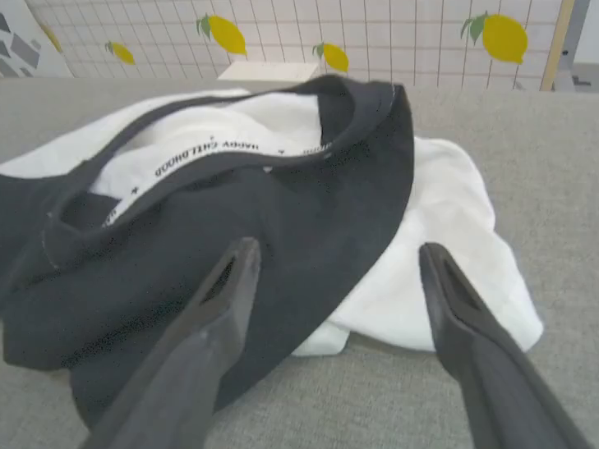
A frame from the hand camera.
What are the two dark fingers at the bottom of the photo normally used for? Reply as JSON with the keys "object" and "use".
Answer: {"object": "gripper fingers", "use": "grasping and holding objects"}
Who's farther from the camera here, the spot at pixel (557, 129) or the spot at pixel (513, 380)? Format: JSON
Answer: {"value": "spot at pixel (557, 129)"}
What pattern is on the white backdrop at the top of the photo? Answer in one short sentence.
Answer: It has a grid of lines with yellow lemons and green leaves.
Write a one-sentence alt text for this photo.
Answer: A crumpled black and white garment lies on a grey surface in front of two dark gripper fingers.
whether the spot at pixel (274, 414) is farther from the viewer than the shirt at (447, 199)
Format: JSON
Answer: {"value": false}
